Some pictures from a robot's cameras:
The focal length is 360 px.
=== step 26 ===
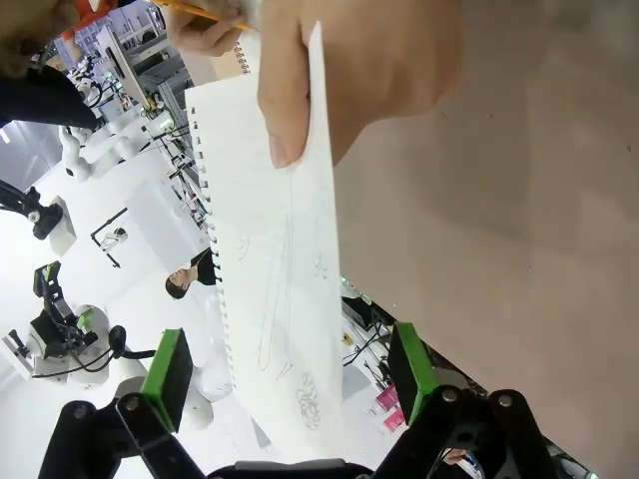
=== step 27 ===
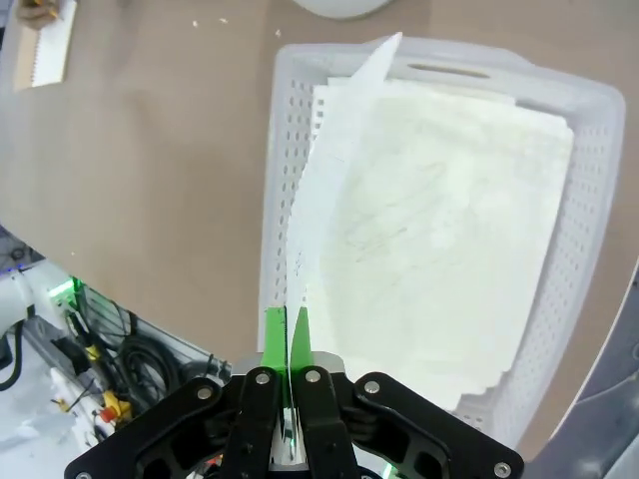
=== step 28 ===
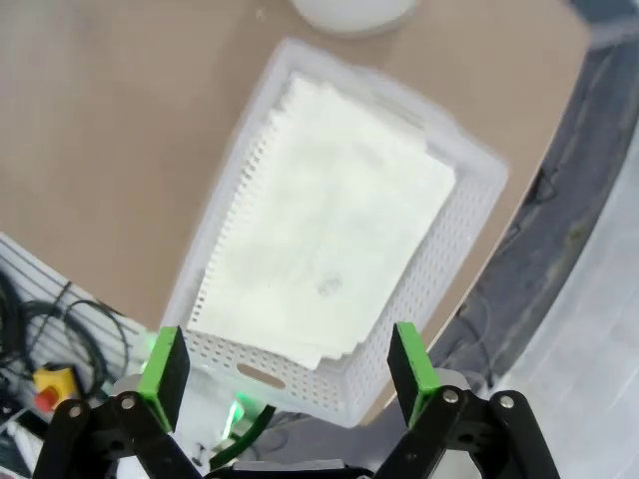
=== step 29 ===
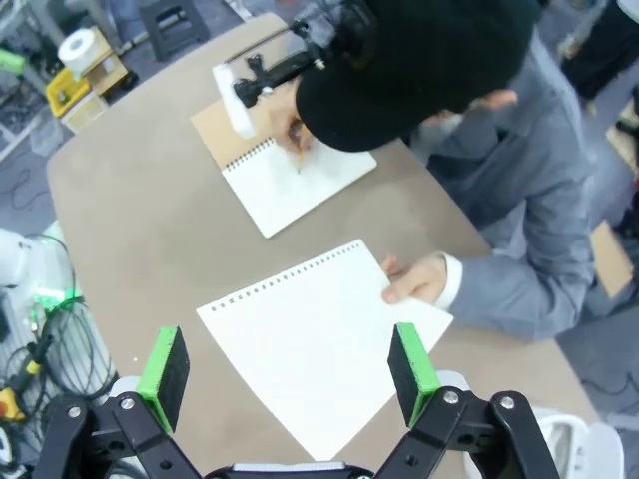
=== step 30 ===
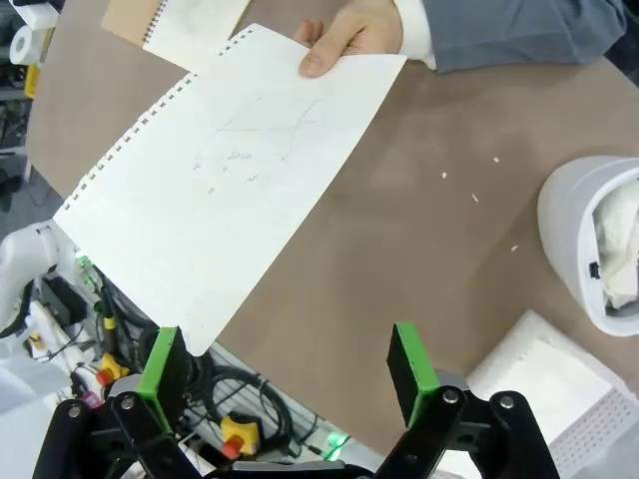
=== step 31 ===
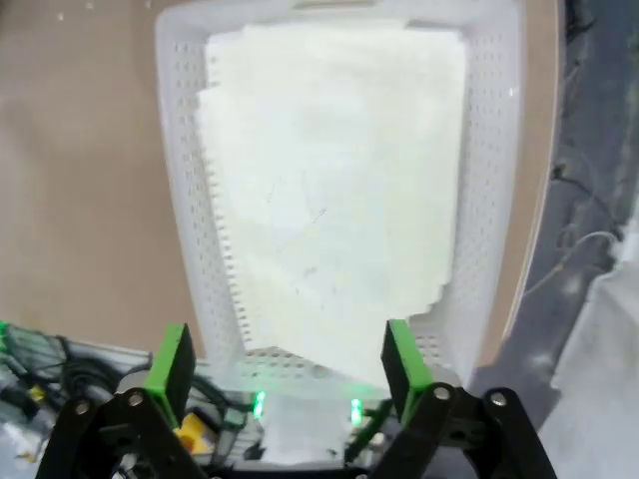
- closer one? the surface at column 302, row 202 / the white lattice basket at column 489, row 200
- the white lattice basket at column 489, row 200
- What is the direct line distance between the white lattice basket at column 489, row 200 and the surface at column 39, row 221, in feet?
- ~1.4 ft
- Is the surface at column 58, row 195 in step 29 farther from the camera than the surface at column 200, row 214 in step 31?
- yep
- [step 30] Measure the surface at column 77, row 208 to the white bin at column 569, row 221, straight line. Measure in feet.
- ~1.1 ft
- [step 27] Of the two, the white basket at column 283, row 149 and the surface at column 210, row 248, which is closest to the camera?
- the white basket at column 283, row 149
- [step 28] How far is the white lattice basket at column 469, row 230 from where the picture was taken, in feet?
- ~1.0 ft
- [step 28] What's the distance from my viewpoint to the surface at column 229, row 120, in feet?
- ~1.1 ft
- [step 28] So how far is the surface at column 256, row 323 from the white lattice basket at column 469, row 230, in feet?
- ~0.7 ft
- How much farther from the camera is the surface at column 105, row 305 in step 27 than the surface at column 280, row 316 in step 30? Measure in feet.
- 0.9 ft
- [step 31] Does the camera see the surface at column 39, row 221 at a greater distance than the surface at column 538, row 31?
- yep
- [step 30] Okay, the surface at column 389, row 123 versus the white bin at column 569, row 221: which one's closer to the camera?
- the white bin at column 569, row 221
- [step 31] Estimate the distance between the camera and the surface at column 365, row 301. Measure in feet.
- ~1.0 ft
